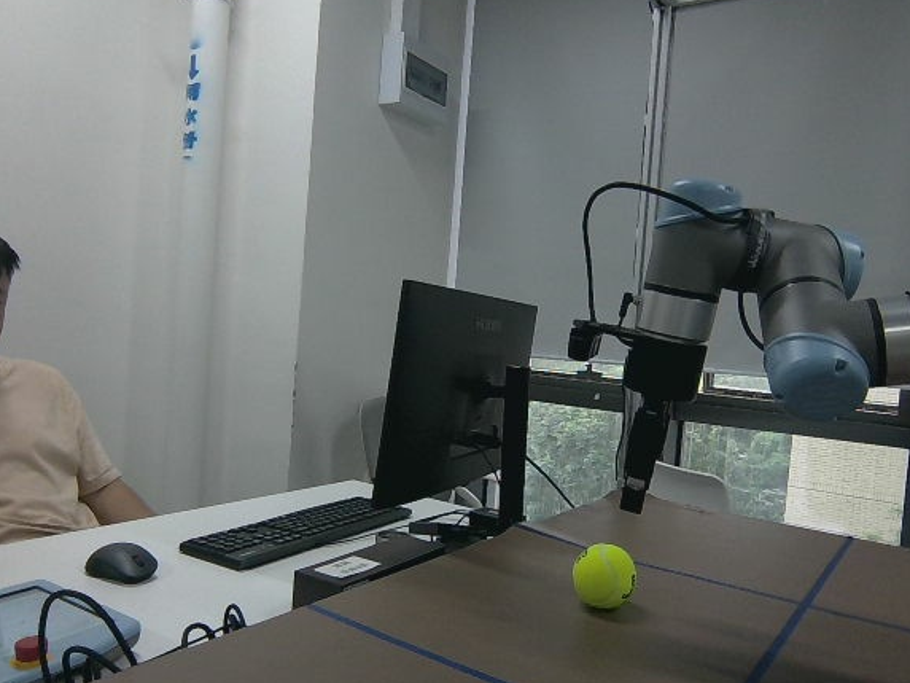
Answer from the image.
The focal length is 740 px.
Quick check: width of the tennis ball near (605, 567)? Give it in millimeters. Return JSON. Answer: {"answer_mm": 66}
